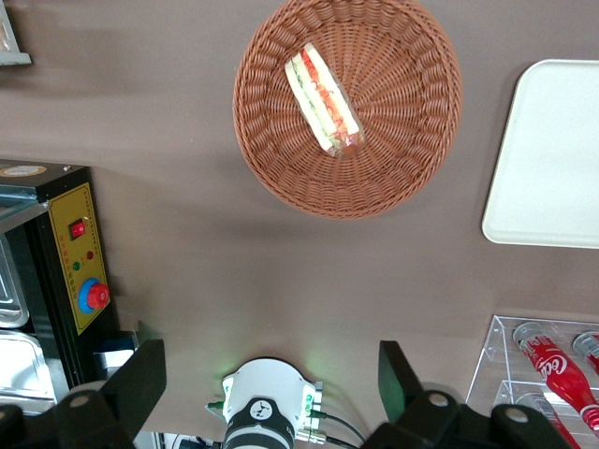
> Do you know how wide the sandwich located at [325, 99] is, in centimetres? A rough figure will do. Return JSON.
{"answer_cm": 5}
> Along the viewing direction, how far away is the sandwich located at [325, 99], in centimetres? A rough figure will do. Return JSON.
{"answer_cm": 42}
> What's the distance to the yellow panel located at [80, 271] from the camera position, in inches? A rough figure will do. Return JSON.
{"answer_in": 22}
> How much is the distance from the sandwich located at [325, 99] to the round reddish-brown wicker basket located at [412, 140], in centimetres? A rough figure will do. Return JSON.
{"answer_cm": 16}
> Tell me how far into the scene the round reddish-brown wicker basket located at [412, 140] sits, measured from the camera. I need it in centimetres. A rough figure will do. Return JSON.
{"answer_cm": 51}
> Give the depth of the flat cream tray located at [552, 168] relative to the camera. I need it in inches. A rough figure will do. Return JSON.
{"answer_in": 21}
